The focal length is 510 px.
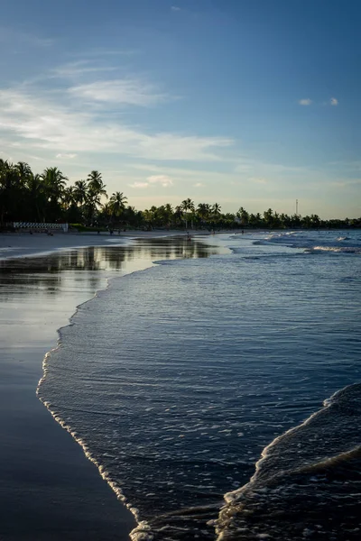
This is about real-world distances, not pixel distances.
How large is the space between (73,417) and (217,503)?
5.99ft

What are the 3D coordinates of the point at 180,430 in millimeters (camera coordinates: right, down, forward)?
(4, 1365, 4344)

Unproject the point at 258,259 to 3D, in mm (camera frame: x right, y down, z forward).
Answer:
(4764, -689, 31109)

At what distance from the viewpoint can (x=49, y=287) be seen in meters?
14.5

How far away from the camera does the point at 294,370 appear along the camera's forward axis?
6230mm

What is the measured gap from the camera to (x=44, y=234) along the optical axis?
6912 centimetres

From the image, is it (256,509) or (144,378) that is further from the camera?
(144,378)

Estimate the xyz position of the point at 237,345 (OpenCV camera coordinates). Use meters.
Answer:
(0.85, 1.12, 7.55)

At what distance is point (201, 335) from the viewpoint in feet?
27.0

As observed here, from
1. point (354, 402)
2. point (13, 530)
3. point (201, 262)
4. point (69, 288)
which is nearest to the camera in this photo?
point (13, 530)

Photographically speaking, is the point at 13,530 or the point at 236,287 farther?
the point at 236,287

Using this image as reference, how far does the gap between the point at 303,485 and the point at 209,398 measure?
5.87 feet

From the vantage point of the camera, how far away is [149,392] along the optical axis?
5332 millimetres

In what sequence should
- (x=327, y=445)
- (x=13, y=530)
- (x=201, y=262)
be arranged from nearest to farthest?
(x=13, y=530)
(x=327, y=445)
(x=201, y=262)

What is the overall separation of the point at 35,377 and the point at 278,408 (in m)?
2.77

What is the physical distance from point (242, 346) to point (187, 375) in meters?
1.73

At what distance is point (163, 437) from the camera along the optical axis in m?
4.20

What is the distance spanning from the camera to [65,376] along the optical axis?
19.3 feet

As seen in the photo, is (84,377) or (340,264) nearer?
(84,377)

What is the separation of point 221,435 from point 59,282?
12.2m

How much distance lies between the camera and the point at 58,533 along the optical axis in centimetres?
285

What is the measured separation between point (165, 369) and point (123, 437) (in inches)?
81.6

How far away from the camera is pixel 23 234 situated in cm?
6588
